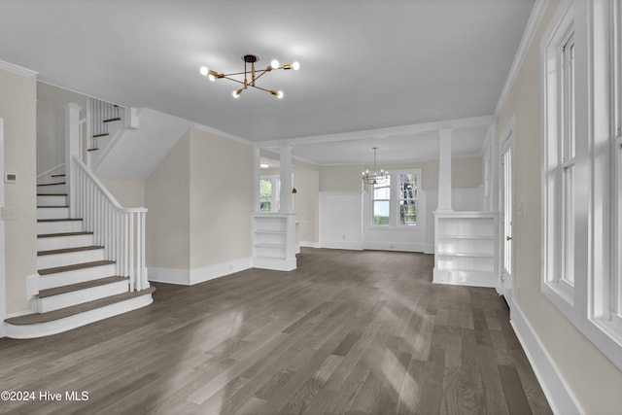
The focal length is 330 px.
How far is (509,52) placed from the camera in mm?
3174

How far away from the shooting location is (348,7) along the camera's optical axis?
244cm

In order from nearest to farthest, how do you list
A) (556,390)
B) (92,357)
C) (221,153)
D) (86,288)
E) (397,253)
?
(556,390), (92,357), (86,288), (221,153), (397,253)

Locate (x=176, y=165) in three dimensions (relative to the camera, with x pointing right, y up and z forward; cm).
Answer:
(-231, 72, 569)

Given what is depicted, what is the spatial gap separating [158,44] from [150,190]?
348cm

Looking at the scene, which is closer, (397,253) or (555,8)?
(555,8)

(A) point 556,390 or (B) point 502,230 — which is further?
(B) point 502,230

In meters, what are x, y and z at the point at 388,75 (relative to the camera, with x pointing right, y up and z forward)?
(0.85, 1.46, 3.67)

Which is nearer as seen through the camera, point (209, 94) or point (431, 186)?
point (209, 94)

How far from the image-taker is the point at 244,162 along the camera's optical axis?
7.00 m

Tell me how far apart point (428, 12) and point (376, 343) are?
282 cm

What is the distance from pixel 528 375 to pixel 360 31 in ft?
9.88

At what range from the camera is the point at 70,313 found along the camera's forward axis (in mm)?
3488

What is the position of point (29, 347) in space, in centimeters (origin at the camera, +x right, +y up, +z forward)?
(-257, -128, 303)

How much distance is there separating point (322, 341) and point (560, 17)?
304 centimetres

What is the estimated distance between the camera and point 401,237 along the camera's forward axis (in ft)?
32.7

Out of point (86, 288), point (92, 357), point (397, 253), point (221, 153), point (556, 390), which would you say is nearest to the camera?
point (556, 390)

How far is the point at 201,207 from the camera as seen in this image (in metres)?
5.81

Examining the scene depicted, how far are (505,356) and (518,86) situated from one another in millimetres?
2592

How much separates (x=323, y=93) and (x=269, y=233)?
3648 millimetres

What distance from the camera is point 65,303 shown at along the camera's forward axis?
3.71m

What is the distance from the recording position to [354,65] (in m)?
3.43

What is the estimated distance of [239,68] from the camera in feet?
11.6
